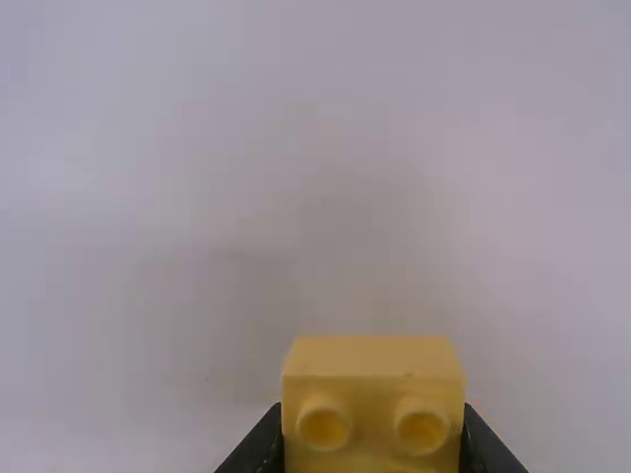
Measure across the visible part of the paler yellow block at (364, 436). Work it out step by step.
True span ≈ 3.2 cm
Edge pixels: (284, 436), (459, 436)
Span in pixels = 459 - 284 = 175 px
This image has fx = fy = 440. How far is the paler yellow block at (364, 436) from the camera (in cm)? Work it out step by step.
Depth = focal length * true span / span in pixels = 440 * 3.2 / 175 = 8.0 cm
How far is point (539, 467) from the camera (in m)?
0.141
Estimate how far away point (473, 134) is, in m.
0.126
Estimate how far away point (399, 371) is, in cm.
8.3
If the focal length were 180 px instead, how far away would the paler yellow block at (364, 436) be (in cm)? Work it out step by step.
Depth = focal length * true span / span in pixels = 180 * 3.2 / 175 = 3.3 cm
